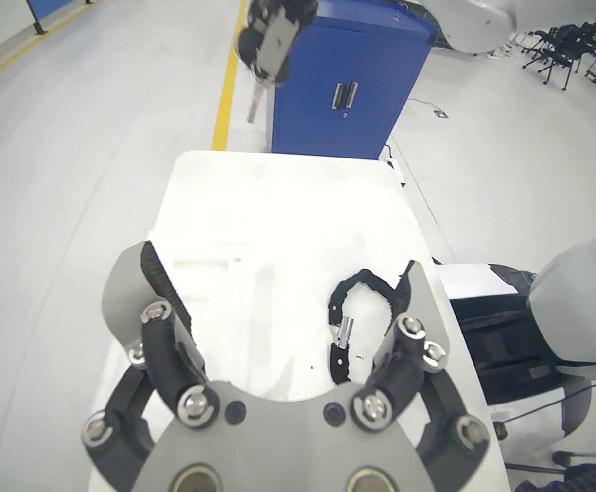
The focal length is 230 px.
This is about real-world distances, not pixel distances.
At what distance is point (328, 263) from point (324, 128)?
94.5 centimetres

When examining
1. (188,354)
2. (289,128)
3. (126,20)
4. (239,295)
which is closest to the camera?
(188,354)

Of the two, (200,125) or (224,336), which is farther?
(200,125)

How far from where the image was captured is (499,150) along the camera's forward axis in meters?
2.151

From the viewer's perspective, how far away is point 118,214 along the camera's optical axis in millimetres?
1178

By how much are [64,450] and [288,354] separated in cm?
98.0

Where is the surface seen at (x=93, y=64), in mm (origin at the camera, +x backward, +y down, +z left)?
(-2029, -1799, 2014)

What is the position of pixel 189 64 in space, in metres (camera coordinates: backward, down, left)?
(-2.173, -1.785, 1.065)

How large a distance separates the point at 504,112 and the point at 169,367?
3.869 m

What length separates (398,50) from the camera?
3.022 ft

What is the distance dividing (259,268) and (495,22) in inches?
21.34

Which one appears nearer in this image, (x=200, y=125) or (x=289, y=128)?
(x=289, y=128)

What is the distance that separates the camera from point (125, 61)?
82.86 inches

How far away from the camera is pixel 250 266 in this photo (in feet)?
1.339

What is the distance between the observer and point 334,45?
0.884 m

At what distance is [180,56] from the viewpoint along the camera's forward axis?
226.2cm

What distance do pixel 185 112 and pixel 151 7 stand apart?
3171 mm

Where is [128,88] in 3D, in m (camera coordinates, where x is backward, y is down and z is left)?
(-1.838, -1.348, 1.444)

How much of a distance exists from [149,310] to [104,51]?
141.21 inches

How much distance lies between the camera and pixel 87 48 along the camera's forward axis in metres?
2.212

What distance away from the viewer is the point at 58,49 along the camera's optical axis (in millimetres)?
2180

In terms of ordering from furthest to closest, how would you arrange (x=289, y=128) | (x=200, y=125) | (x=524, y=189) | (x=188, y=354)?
(x=524, y=189) → (x=200, y=125) → (x=289, y=128) → (x=188, y=354)

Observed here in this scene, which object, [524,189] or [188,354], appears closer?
[188,354]
